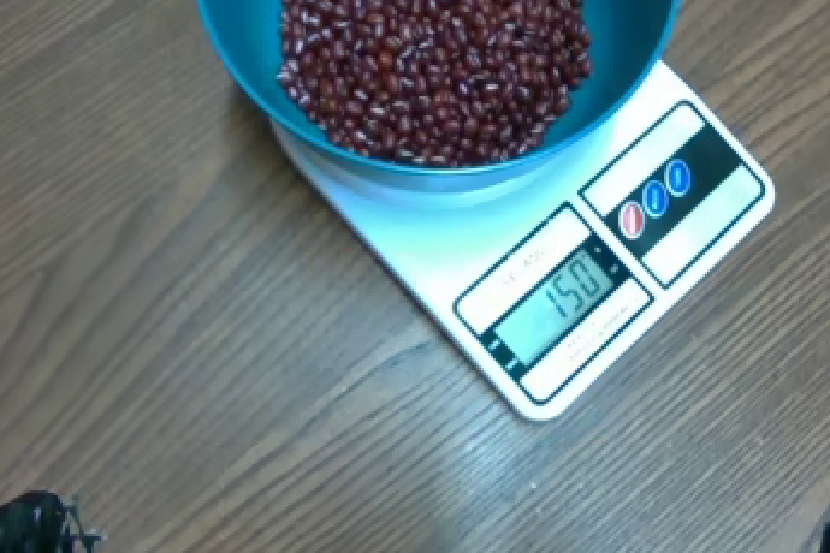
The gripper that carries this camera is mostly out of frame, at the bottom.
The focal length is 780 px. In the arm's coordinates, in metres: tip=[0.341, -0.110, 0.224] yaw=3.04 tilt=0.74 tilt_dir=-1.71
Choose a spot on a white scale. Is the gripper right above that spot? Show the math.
White scale: at (547, 260)
Where the gripper would land: (433, 505)
Gap right in the image ≈ 0.045 m
Gap up in the image ≈ 0.098 m
Image right, in the arm's axes = (cos(yaw), sin(yaw)) = (cos(3.04), sin(3.04)) = (-0.995, 0.101)
Image up, in the arm's axes = (-sin(yaw), cos(yaw)) = (-0.101, -0.995)
Move = gap right * image right + gap up * image up = 0.045 * (-0.995, 0.101) + 0.098 * (-0.101, -0.995) = (-0.055, -0.093) m
Goal = tip + move = (0.341, -0.110) + (-0.055, -0.093) = (0.286, -0.203) m
Length of the move = sqrt((-0.055)^2 + (-0.093)^2) = 0.108 m
Lined up (within 0.02 m)? 0.108 >= 0.02, so no
